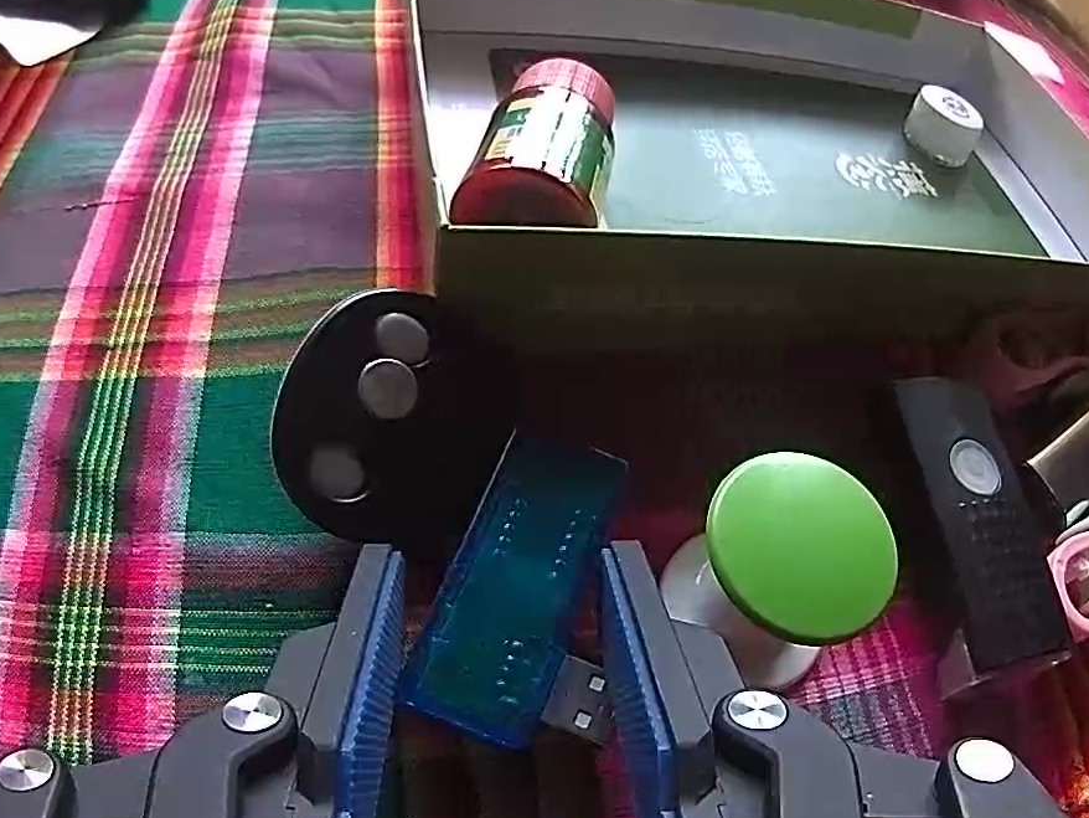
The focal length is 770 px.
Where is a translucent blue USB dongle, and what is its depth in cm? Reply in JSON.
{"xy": [516, 593], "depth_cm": 11.1}
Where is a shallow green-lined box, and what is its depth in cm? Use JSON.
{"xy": [808, 271], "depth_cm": 14.7}
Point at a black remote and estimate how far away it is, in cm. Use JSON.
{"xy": [981, 519], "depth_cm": 12.4}
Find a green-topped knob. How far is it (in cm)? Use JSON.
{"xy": [801, 546], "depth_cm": 10.8}
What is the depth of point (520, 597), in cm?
11.1
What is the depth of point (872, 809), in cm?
6.0
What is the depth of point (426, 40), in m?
0.24
